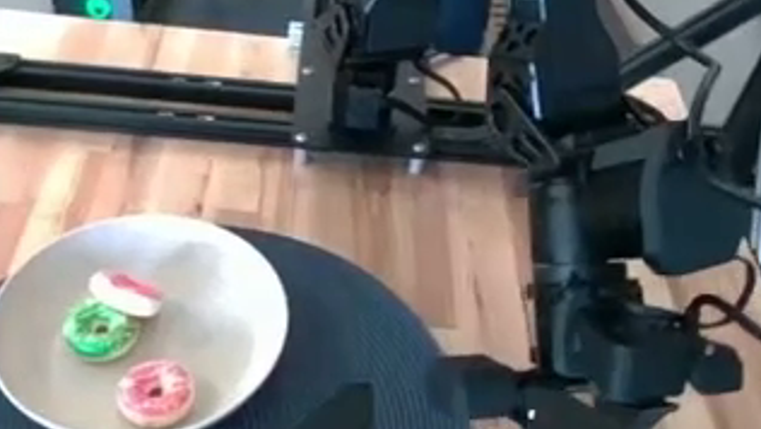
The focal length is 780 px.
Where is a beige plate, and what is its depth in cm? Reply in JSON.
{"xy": [217, 328], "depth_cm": 57.0}
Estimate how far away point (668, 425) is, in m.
0.577
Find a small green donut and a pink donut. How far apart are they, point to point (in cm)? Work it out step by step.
Small green donut: at (99, 331), depth: about 53.5 cm
Pink donut: at (155, 396), depth: about 50.8 cm
Gap across the image: about 6.2 cm
Depth gap = 53.5 - 50.8 = 2.7 cm
Total distance = sqrt(gap across the image^2 + depth gap^2) = sqrt(6.2^2 + 2.7^2) = 6.8 cm
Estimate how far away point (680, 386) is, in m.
0.436
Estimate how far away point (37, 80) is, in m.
0.728
